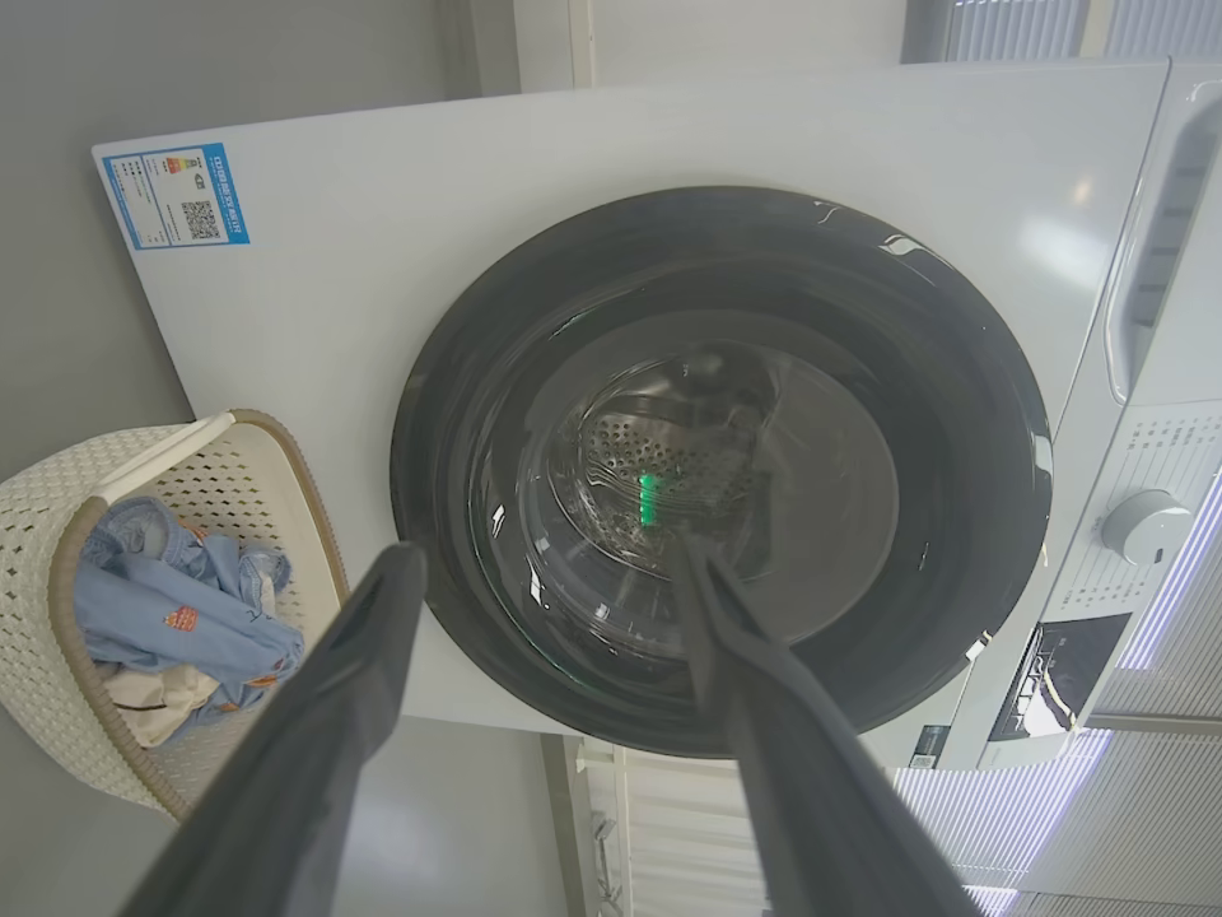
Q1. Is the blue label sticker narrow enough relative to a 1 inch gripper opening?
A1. no

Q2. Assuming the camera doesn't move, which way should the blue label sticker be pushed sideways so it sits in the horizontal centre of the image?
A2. right

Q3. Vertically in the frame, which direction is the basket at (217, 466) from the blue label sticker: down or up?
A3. down

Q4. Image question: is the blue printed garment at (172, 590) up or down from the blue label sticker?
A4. down

